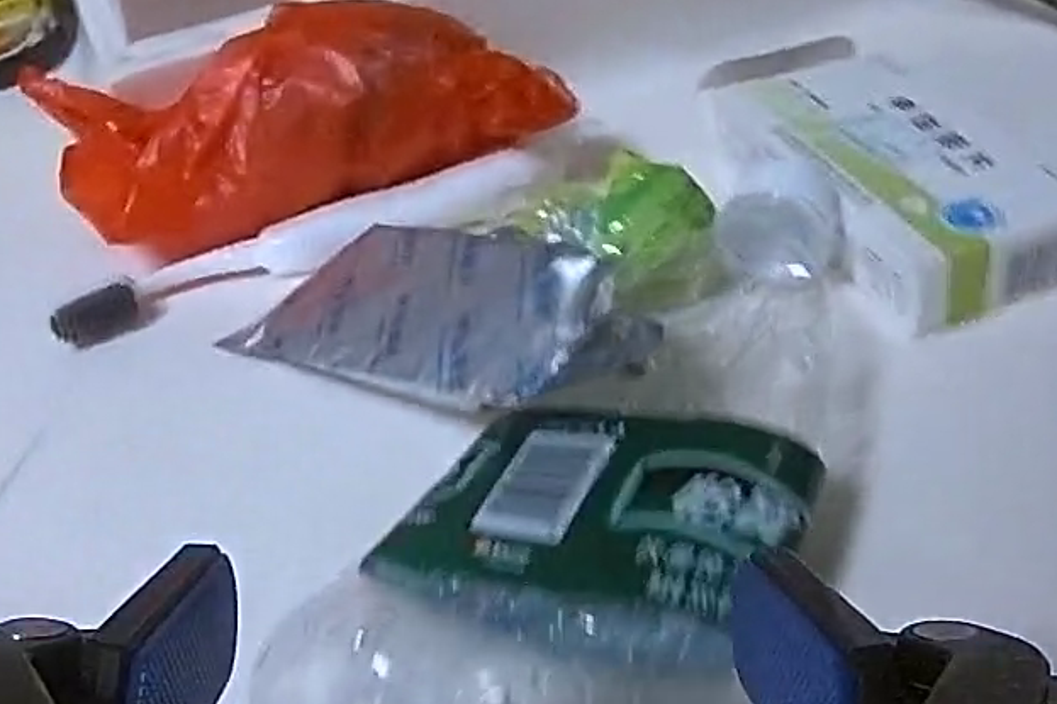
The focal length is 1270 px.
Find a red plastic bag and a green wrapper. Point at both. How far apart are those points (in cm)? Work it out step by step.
Red plastic bag: pixel (302, 119), depth ≈ 38.9 cm
Green wrapper: pixel (606, 195), depth ≈ 36.4 cm
Offset across the image ≈ 9.4 cm
Depth offset = 38.9 - 36.4 = 2.5 cm
Straight-line distance = √(offset across the image² + depth offset²) = √(9.4² + 2.5²) = 9.7 cm
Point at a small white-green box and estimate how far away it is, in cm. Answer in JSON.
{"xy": [910, 184], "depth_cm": 35.9}
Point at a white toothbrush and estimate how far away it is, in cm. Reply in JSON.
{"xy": [182, 284], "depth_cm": 39.9}
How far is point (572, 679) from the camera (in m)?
0.258
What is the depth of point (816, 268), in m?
0.356
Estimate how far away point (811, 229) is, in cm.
34.5
